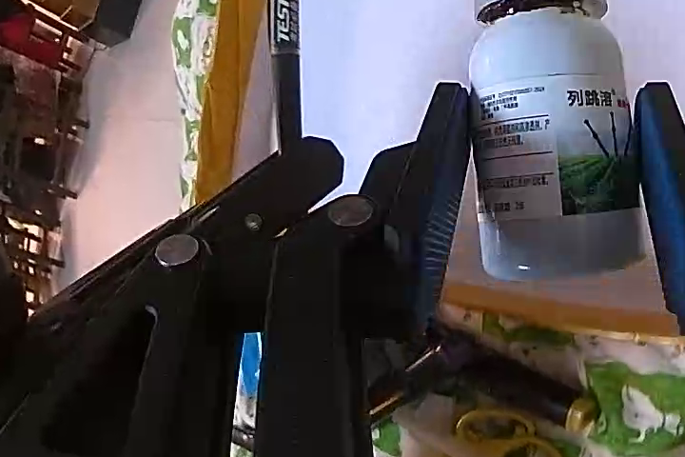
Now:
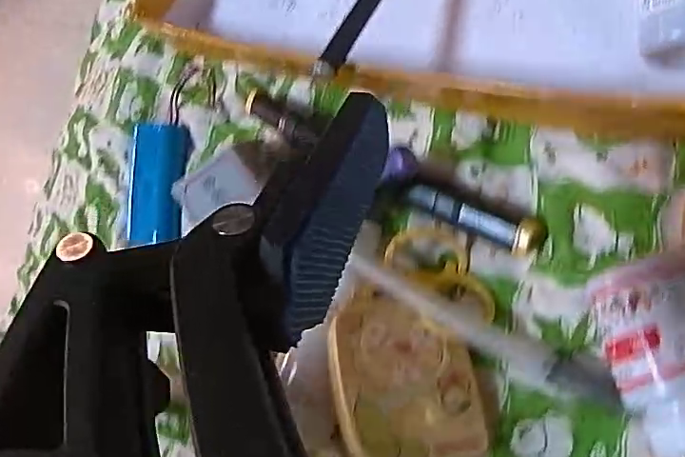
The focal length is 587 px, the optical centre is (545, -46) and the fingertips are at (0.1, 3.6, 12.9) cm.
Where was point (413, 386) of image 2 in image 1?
out of view
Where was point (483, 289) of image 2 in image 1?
[551, 448]
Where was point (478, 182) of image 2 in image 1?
[530, 359]
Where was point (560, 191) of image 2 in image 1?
[607, 372]
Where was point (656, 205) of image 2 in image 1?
out of view
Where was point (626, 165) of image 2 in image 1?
[667, 347]
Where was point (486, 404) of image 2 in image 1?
out of view
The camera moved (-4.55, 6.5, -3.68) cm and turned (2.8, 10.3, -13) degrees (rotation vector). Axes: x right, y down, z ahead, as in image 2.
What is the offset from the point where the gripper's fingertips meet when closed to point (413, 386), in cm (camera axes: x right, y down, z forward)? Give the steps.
Match in image 1: out of view, so can't triangulate
Depth by eye ≈ 14.5 cm
Right of the camera ≈ -4.2 cm
Down from the camera ≈ 13.7 cm
From the fingertips = (right, down, depth) - fingertips = (-4.2, 13.7, 14.5) - (0.1, 3.6, 12.9) = (-4.3, 10.1, 1.6) cm
Would closing now pinch that exact spot? no
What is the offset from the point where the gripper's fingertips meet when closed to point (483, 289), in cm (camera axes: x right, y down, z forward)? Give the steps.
Match in image 1: (551, 448)
Lens distortion: too large to triangulate
Depth by eye ≈ 17.8 cm
Right of the camera ≈ -2.1 cm
Down from the camera ≈ 11.6 cm
From the fingertips = (right, down, depth) - fingertips = (-2.1, 11.6, 17.8) - (0.1, 3.6, 12.9) = (-2.2, 8.0, 4.9) cm
Would closing now pinch that exact spot? no
